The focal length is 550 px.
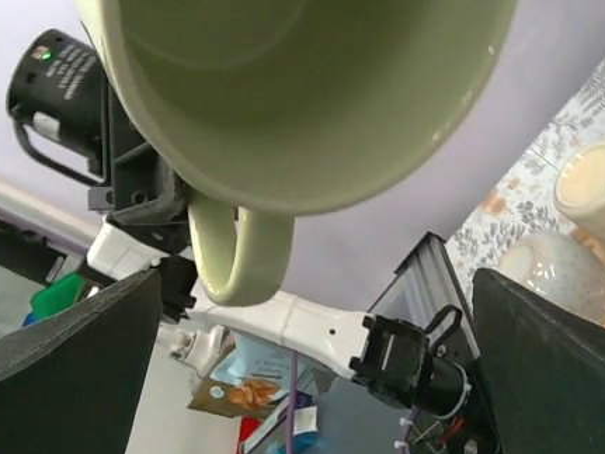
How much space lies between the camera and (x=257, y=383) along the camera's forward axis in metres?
1.103

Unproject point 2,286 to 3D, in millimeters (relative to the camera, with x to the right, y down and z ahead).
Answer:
(-1651, 322, 3080)

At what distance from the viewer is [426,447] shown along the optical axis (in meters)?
0.653

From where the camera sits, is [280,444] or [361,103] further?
[280,444]

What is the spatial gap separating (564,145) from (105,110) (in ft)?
1.953

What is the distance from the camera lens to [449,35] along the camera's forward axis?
0.129 m

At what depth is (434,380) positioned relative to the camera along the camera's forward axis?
0.609 m

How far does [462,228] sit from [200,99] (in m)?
0.714

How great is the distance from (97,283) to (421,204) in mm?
509

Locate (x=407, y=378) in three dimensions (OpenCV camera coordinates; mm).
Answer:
(111, 159, 580)

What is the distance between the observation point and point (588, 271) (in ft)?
1.587

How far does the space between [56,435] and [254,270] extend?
57mm

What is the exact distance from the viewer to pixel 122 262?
51.9 cm

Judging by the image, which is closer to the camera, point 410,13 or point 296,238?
point 410,13

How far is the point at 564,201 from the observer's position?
0.493 m

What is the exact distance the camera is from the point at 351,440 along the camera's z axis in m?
0.816

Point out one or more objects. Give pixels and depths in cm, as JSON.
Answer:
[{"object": "handle", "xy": [239, 250], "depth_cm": 13.3}]

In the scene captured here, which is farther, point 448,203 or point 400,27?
point 448,203
